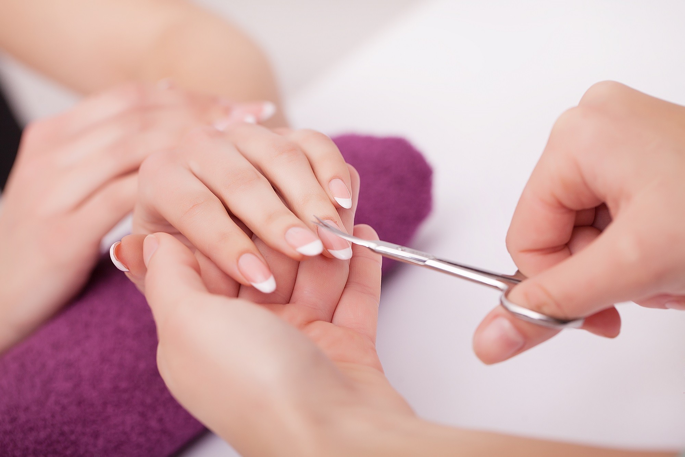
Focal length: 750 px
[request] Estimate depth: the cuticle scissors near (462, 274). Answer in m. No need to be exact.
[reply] 0.23 m
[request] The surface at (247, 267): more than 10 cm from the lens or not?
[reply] Yes
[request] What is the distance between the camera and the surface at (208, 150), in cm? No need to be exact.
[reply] 29 cm
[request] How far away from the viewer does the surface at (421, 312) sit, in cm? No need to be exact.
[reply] 32 cm
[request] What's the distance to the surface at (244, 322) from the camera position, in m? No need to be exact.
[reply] 0.20 m
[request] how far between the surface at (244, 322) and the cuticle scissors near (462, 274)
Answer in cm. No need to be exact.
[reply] 7 cm
